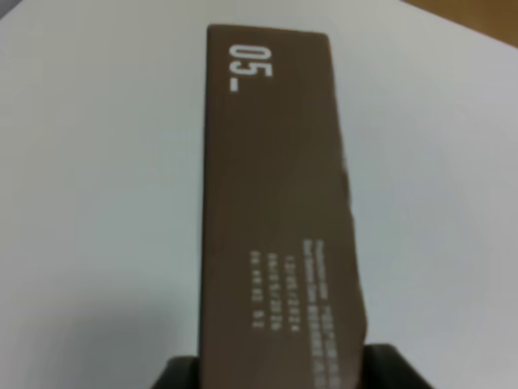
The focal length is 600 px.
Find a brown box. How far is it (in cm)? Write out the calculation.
Pixel: (274, 248)
Edge pixels: (202, 248), (355, 252)
Size in the image = sqrt((355 - 202)**2 + (252 - 248)**2) = 153 px
Real size ~ 2.9 cm
Depth = focal length * real size / size in the image = 600 * 2.9 / 153 = 11.4 cm
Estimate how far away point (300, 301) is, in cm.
10.7
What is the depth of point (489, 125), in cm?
33.6
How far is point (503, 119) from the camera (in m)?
0.339
